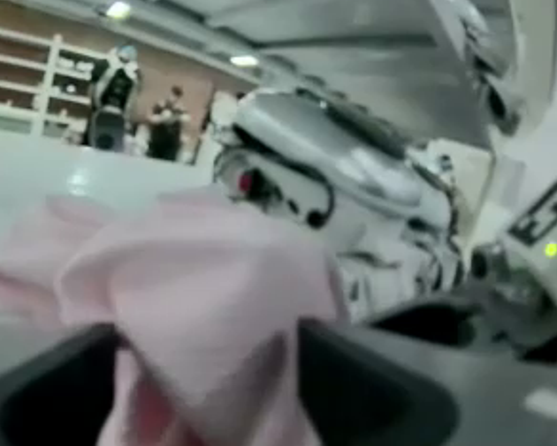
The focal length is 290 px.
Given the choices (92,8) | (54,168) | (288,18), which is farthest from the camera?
(92,8)

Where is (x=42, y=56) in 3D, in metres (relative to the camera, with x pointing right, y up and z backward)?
(-3.469, 2.513, -2.931)

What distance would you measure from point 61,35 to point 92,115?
291.0 centimetres

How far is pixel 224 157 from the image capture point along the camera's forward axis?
1.656ft

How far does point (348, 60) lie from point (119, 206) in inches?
25.81

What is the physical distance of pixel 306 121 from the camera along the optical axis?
1.592ft

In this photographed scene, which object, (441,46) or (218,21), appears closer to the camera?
(441,46)

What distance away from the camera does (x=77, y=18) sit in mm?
3119

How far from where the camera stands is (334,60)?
28.36 inches

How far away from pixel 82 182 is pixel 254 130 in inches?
12.82

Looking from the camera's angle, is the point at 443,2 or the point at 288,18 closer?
the point at 443,2

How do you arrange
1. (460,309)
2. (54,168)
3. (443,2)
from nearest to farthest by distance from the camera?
1. (460,309)
2. (443,2)
3. (54,168)

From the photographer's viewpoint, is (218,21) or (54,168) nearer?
(54,168)

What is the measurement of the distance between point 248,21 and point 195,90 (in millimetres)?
3558

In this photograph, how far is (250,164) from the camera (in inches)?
19.60

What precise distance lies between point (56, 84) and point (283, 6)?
4621 mm

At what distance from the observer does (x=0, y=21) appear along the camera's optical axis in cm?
231.4

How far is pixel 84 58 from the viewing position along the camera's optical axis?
332.7 cm

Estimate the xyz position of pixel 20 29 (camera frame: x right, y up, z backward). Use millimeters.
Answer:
(-3746, 2888, -2568)

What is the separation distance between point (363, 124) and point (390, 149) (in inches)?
2.54

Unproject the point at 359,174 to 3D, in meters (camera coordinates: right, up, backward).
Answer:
(0.127, 0.073, -0.447)

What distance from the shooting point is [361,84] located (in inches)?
35.04

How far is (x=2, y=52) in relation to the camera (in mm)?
2487
